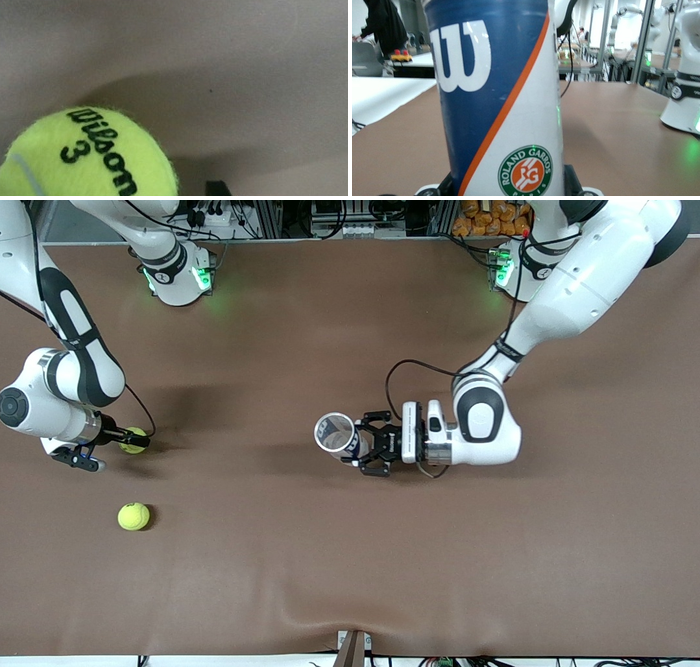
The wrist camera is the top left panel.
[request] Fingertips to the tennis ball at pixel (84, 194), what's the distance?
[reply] 5.7 centimetres
